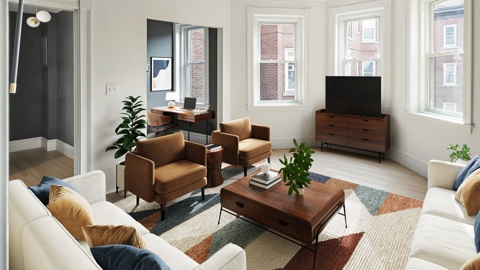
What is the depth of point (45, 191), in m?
1.854
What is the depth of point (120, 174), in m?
3.354
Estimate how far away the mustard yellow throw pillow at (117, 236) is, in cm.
134.8
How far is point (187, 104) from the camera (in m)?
5.770
